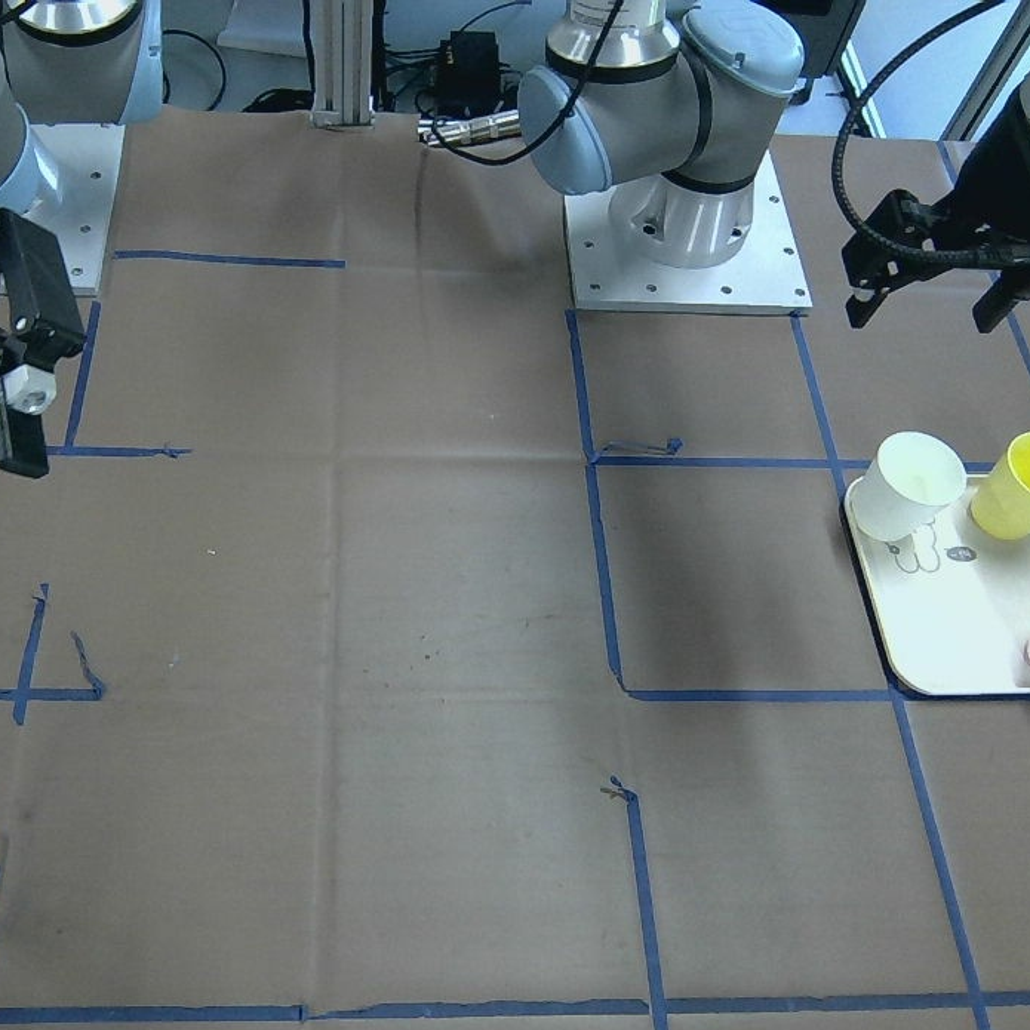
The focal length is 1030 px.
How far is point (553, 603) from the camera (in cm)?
90.7
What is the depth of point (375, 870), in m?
0.785
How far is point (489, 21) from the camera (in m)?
2.362
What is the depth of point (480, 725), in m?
0.844
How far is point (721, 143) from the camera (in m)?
0.967
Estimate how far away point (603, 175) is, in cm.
93.5
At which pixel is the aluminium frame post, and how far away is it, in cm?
(341, 30), 109.0 cm
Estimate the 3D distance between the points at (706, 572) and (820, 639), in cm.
11.2
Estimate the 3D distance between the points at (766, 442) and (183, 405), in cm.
56.6
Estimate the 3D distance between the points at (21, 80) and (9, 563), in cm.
43.3
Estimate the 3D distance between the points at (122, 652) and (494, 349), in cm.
47.2
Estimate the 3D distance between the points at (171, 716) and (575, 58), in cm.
64.7
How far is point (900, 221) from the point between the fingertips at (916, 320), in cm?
12.1
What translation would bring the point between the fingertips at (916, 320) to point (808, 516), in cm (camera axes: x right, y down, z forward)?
2.7, 12.6, 26.3
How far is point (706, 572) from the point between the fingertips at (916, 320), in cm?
30.2
